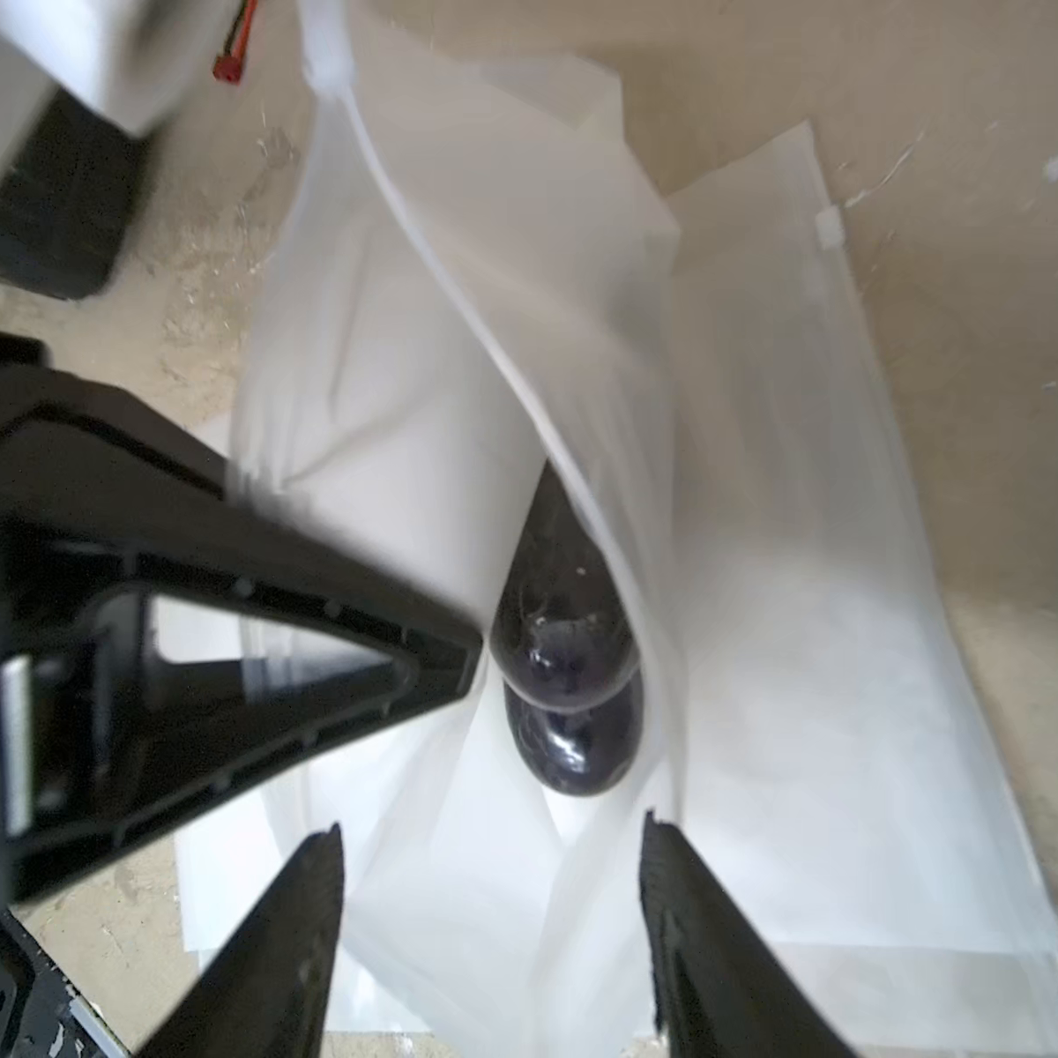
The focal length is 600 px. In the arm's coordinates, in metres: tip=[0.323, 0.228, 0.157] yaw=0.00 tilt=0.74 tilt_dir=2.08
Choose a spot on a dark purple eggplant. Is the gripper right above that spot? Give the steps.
Dark purple eggplant: pixel (566, 658)
Spot straight below the gripper: (577, 791)
Gap right in the image ≈ 0.004 m
Gap up in the image ≈ 0.029 m
Image right, in the arm's axes = (cos(yaw), sin(yaw)) = (cos(0.00), sin(0.00)) = (1.000, 0.000)
Image up, in the arm's axes = (-sin(yaw), cos(yaw)) = (0.000, 1.000)
Move = gap right × image right + gap up × image up = 0.004 × (1.000, 0.000) + 0.029 × (0.000, 1.000) = (0.004, 0.029) m
Target = tip + move = (0.323, 0.228) + (0.004, 0.029) = (0.327, 0.257) m
Length of the move = √(0.004² + 0.029²) = 0.029 m
Lined up (within 0.02 m)? 0.029 ≥ 0.02, so no
